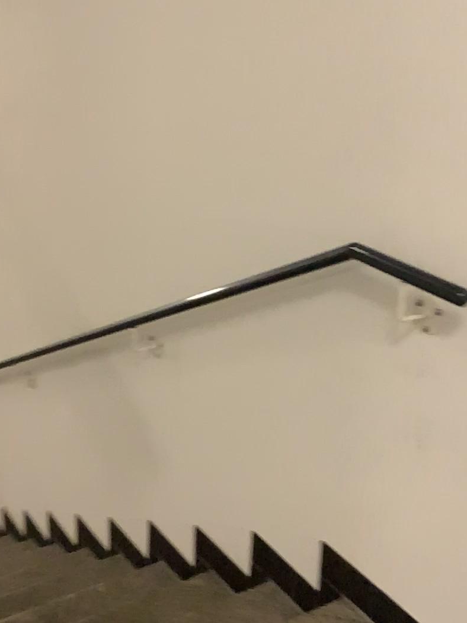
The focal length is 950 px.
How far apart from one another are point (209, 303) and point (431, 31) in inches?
39.4

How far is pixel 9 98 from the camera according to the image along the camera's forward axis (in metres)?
3.67

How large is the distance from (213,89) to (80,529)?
2.01m

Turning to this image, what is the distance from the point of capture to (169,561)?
3053 millimetres

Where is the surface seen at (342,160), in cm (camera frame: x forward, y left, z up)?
(203, -23, 32)

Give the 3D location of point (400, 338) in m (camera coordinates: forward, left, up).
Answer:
(1.97, -0.35, -0.06)

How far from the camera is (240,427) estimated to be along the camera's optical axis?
258 cm

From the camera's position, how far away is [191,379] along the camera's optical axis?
2.78 metres

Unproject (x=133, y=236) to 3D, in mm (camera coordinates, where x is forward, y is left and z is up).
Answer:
(2944, 311, 234)

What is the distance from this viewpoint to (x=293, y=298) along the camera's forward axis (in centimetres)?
228

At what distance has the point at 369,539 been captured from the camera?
7.15 ft

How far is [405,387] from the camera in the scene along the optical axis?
1980mm

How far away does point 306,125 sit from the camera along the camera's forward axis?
2.11m

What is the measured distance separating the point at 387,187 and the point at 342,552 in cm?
90

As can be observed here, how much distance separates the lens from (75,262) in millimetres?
3385
